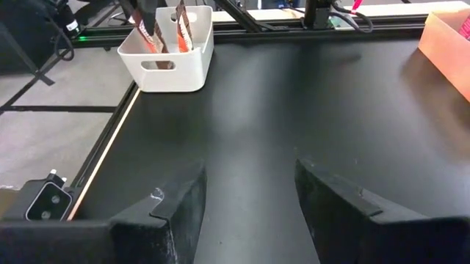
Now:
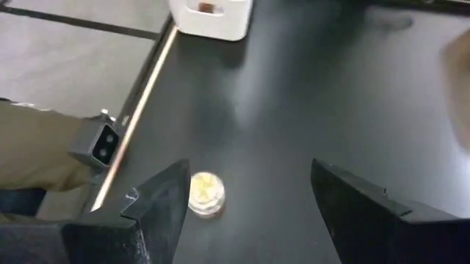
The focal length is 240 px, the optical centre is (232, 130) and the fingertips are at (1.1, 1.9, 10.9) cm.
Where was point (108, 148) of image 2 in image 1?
[52, 209]
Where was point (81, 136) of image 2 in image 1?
[19, 198]
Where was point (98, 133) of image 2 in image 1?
[38, 192]
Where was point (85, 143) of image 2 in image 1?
[22, 205]
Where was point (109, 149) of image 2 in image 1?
[55, 209]
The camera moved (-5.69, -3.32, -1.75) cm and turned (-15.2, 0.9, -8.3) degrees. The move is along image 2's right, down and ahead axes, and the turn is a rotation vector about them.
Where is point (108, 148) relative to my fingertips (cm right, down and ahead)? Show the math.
Match in image 1: (52, 209)
Lens distortion: small
With the camera's turn undone = (52, 209) rotated by (15.2, -0.9, 8.3) degrees = (48, 117)
Shift in x = 48 - 108 = -60 px
Pixels from centre = 48 - 232 = -184 px
Depth = (focal length × move right - pixels from centre × move ahead) / shift = (240 × (-5.69) - (-184) × (-1.75)) / (-60) = (-1365.6 - 322) / (-60) = -1687.6 / (-60) = 28.1 cm
Right of the camera = (x - centre x) × depth / focal length = (108 - 232) × 28.1 / 240 = -14.5 cm
Down from the camera = (y - centre y) × depth / focal length = (148 - 130) × 28.1 / 240 = 2.1 cm
Offset = (right, down, depth) - fingertips = (-14.5, 2.1, 28.1) - (1.1, 1.9, 10.9) = (-15.6, 0.2, 17.2) cm
Would the fingertips close on that exact spot? no
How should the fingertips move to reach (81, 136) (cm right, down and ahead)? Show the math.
Match in image 1: (19, 198)
Lens distortion: small
With the camera's turn undone = (19, 198) rotated by (15.2, -0.9, 8.3) degrees = (14, 102)
Shift in x = 14 - 81 = -67 px
Pixels from centre = 14 - 232 = -218 px
Depth = (focal length × move right - pixels from centre × move ahead) / shift = (240 × (-5.69) - (-218) × (-1.75)) / (-67) = (-1365.6 - 381.5) / (-67) = -1747.1 / (-67) = 26.1 cm
Right of the camera ≈ -16.7 cm
Down from the camera ≈ 0.6 cm
Offset = (right, down, depth) - fingertips = (-16.7, 0.6, 26.1) - (1.1, 1.9, 10.9) = (-17.8, -1.3, 15.2) cm
Would the fingertips close on that exact spot? no
